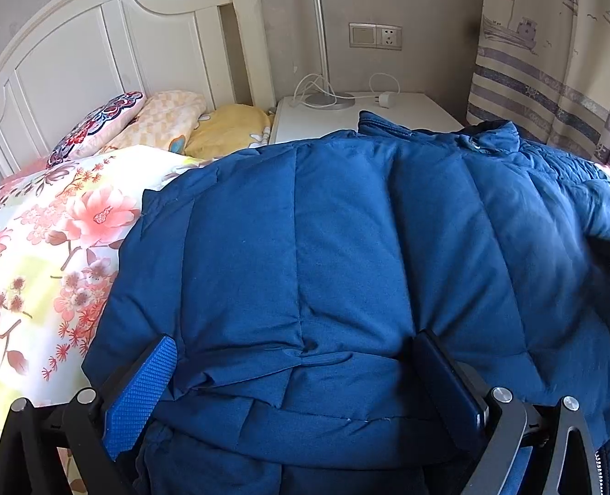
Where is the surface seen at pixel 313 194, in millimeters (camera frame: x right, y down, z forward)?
(4, -25, 129)

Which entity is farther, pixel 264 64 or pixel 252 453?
pixel 264 64

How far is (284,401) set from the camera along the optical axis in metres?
0.086

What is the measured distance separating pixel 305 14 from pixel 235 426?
3.005ft

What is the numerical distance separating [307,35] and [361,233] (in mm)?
834

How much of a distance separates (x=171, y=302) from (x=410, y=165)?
0.136 meters

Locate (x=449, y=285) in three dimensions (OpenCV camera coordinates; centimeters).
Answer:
(5.9, 1.5, 10.4)

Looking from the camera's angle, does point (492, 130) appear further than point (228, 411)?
Yes

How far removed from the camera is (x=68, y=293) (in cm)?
15.5

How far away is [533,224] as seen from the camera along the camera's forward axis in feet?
0.365

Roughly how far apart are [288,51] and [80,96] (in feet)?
2.499

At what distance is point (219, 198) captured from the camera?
13.3 centimetres

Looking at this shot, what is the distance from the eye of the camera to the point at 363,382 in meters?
0.090

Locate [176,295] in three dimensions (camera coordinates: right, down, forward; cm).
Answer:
(-5.3, 2.0, 10.8)

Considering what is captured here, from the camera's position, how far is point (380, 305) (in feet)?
0.339

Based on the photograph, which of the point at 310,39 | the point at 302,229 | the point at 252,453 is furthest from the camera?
the point at 310,39

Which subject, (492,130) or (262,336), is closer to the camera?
(262,336)

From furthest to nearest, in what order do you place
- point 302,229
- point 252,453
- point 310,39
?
1. point 310,39
2. point 302,229
3. point 252,453

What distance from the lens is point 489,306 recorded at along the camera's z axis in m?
0.096

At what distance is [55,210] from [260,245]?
0.229 m

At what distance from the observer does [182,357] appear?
9.8 centimetres

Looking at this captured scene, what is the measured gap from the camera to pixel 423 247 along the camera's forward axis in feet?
0.376

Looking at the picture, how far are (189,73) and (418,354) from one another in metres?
0.931
